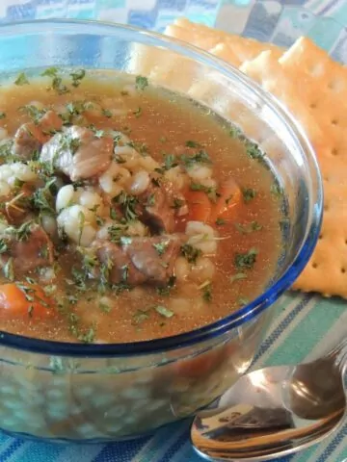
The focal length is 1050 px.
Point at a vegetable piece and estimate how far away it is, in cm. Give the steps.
Location: (226, 201)
Endpoints: (214, 222), (235, 182)
Size in the image = √((235 - 214)² + (222 - 182)²) = 45 px
True size ≈ 1.4 cm
Depth = focal length × true size / size in the image = 1050 × 1.4 / 45 = 32.7 cm
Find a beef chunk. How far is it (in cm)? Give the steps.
Location: (140, 259)
Endpoints: (100, 261), (176, 256)
Size in the image = √((176 - 100)² + (261 - 256)²) = 76 px
True size ≈ 2.1 cm
Depth = focal length × true size / size in the image = 1050 × 2.1 / 76 = 29.0 cm
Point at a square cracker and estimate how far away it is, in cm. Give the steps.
Location: (222, 38)
Endpoints: (167, 27), (279, 57)
Size in the image = √((279 - 167)² + (57 - 27)²) = 116 px
True size ≈ 4.6 cm
Depth = focal length × true size / size in the image = 1050 × 4.6 / 116 = 41.6 cm
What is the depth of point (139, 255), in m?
0.291
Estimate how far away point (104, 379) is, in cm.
27.0
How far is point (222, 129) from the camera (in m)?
0.359
